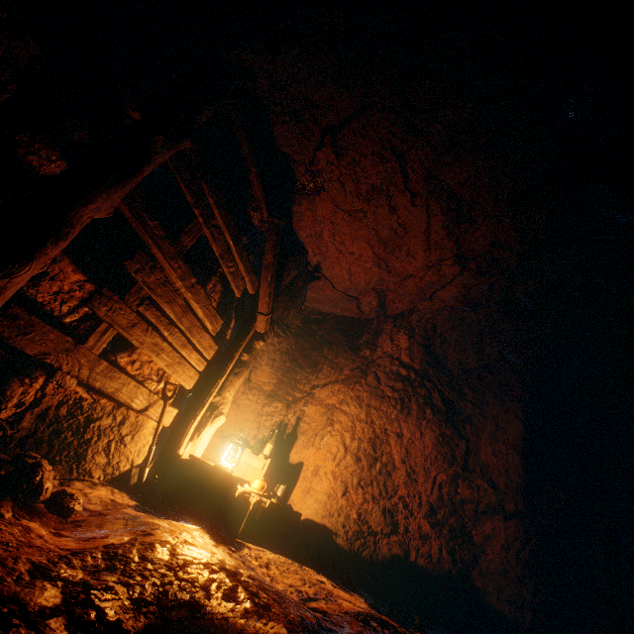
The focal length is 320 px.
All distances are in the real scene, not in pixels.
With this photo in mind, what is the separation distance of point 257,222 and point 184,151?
1801mm

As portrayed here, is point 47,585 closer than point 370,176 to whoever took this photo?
Yes

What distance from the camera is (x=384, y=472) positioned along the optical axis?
18.0 ft

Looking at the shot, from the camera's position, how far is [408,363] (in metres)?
6.26

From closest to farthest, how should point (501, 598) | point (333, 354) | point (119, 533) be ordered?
point (119, 533) → point (501, 598) → point (333, 354)

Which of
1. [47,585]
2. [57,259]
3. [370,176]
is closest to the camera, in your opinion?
[47,585]

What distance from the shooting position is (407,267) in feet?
17.6

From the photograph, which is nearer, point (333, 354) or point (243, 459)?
point (243, 459)

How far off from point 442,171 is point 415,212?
0.68 m

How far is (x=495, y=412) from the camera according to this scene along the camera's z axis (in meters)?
5.70

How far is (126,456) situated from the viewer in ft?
11.7

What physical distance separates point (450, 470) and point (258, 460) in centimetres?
330

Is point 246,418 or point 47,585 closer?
point 47,585

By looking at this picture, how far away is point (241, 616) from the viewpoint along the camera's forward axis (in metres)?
1.71

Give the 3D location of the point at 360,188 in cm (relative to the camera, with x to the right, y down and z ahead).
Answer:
(60, -178, 441)

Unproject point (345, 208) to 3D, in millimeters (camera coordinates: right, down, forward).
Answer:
(432, -1659, 4848)

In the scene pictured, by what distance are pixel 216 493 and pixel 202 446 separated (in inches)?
31.6

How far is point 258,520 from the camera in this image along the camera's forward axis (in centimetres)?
390

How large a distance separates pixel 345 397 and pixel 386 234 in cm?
318

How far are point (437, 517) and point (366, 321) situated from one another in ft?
12.7

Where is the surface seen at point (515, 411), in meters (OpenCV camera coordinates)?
(3.42, 1.63, 5.45)

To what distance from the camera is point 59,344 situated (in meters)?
2.60

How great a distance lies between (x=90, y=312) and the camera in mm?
3436
